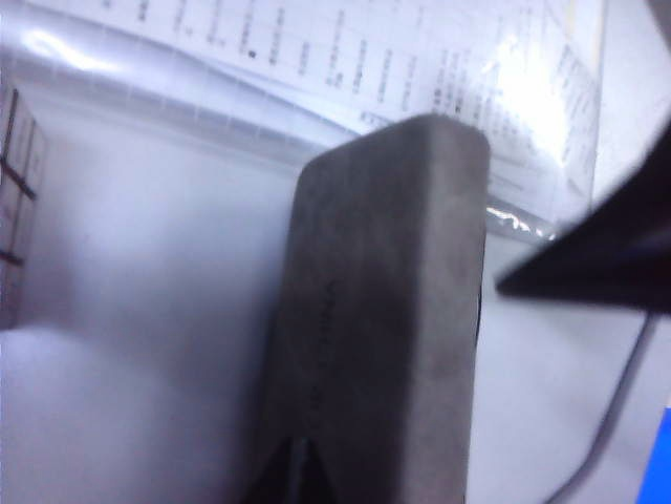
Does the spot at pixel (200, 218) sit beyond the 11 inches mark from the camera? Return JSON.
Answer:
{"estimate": false}
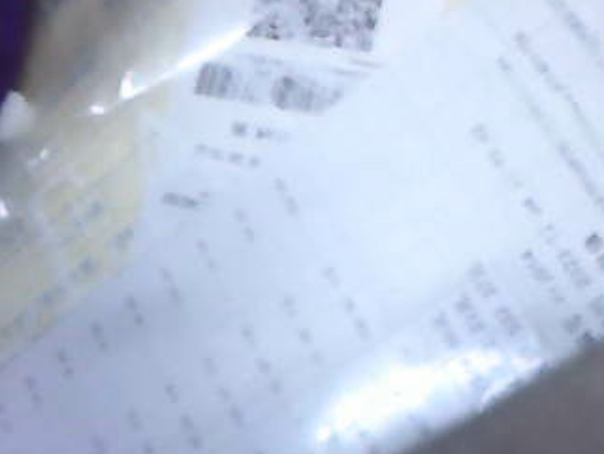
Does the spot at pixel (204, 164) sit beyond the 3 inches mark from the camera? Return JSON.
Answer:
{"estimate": true}
